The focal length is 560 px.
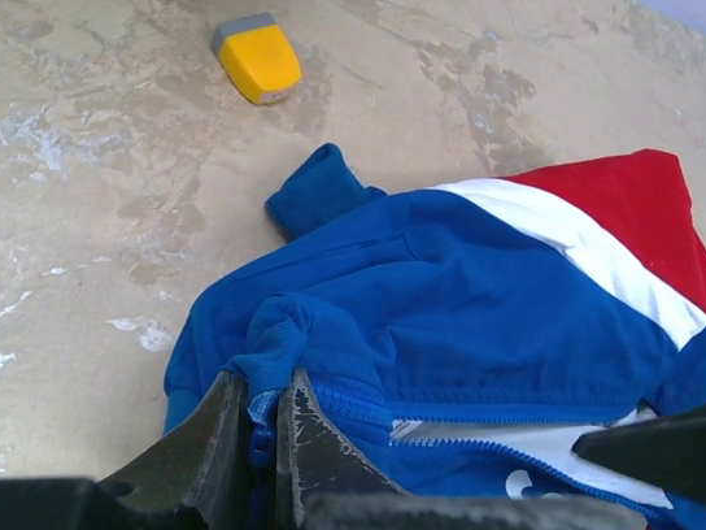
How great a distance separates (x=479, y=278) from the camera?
30.1cm

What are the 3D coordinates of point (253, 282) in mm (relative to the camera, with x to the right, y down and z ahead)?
(-43, 8, 239)

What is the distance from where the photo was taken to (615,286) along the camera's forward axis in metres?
0.367

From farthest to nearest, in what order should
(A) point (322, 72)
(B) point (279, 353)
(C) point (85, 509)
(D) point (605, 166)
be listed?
1. (D) point (605, 166)
2. (A) point (322, 72)
3. (B) point (279, 353)
4. (C) point (85, 509)

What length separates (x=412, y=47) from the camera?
45.8 cm

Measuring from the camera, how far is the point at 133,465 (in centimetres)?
7.8

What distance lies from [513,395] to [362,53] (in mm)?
271

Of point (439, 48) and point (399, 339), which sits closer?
point (399, 339)

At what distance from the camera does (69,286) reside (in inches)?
10.53

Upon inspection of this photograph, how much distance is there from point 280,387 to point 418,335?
6.25 inches

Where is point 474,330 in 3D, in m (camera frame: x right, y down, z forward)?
(0.062, 0.034, 0.295)

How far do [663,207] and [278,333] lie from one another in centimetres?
39.5

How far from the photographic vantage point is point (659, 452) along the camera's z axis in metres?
0.237

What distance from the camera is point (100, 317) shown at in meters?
0.270

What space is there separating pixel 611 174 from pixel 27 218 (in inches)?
15.83

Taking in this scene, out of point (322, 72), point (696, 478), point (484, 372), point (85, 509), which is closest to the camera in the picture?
point (85, 509)

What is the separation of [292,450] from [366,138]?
336mm

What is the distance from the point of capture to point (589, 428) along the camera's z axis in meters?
0.314

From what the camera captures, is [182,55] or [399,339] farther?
[182,55]

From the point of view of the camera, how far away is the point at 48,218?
273 millimetres

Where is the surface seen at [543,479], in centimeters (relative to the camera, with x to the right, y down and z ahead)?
(10.2, 11.7, 30.9)

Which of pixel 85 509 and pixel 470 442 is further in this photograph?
pixel 470 442

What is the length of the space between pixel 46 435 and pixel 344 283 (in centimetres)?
15.5
